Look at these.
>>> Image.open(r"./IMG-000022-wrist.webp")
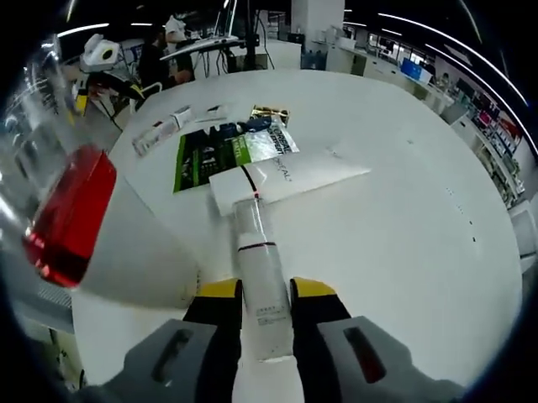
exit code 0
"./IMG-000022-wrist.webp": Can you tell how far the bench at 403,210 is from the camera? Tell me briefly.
16.5 cm.
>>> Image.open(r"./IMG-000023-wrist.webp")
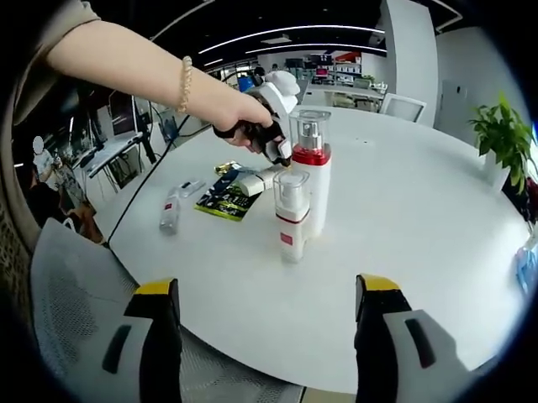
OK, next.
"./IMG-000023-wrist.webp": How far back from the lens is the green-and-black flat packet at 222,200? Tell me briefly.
Roughly 33.1 cm.
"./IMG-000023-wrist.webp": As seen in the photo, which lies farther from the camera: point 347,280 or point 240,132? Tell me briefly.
Point 240,132 is deeper.
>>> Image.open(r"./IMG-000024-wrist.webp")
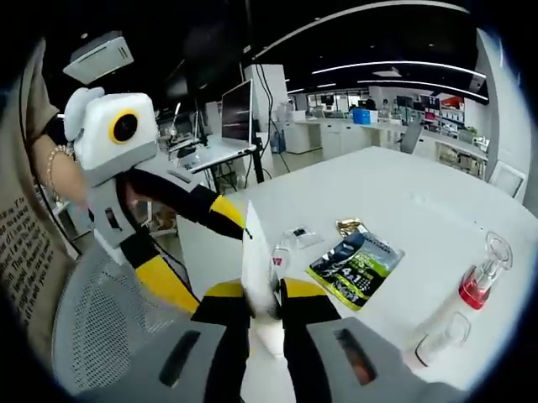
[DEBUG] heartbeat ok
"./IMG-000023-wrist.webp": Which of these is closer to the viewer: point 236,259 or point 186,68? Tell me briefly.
Point 186,68, it seems.
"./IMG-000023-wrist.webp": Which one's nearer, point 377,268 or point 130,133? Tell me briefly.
Looks like point 377,268.
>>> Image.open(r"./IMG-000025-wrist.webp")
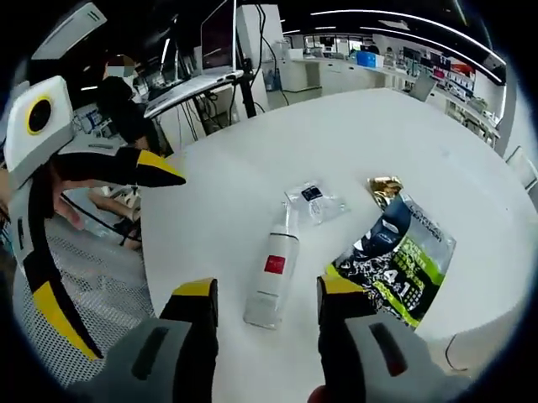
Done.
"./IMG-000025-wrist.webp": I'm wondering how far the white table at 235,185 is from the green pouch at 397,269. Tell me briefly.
That's roughly 23.4 cm.
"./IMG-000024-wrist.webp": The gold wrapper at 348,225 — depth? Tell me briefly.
34.9 cm.
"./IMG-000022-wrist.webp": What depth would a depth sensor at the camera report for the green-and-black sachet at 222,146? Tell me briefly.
21.9 cm.
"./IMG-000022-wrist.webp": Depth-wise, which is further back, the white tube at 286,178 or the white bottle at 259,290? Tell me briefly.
The white tube is the more distant one.
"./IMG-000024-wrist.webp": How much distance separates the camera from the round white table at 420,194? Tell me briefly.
39.6 cm, roughly.
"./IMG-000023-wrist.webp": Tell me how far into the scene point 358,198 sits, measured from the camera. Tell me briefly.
Roughly 28.9 cm.
